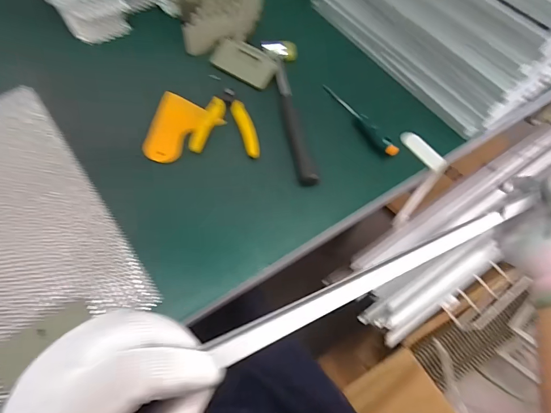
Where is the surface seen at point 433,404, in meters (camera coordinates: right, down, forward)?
(0.226, 0.281, 0.525)

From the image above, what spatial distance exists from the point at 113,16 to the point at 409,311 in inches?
23.74

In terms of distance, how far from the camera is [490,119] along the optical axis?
1.548ft

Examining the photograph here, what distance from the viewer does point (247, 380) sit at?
0.40m

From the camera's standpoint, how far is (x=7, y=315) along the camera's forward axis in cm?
34.1

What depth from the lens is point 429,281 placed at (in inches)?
22.24

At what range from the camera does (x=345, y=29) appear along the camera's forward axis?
1.917 feet

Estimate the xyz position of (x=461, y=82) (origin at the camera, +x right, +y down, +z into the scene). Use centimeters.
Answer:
(24.3, -16.2, 48.2)

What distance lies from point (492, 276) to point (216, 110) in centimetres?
51.5

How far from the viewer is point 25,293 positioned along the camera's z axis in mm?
349

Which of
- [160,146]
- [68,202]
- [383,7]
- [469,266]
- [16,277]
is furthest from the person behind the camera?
[469,266]

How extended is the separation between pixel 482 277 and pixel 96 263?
22.81 inches

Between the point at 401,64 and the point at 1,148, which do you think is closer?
the point at 1,148

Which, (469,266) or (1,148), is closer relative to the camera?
(1,148)

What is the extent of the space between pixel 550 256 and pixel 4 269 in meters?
0.53

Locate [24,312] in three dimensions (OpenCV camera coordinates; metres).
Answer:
(-0.233, 0.099, 0.342)

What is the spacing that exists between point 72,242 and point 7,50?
637mm

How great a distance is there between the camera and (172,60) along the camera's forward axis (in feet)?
1.73

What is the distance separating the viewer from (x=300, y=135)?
46.3 cm

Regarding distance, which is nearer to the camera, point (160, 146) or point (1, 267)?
point (1, 267)

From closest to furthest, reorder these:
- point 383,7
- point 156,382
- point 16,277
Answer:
point 156,382
point 16,277
point 383,7

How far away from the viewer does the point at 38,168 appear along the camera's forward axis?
419 mm

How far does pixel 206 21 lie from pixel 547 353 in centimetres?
54.5
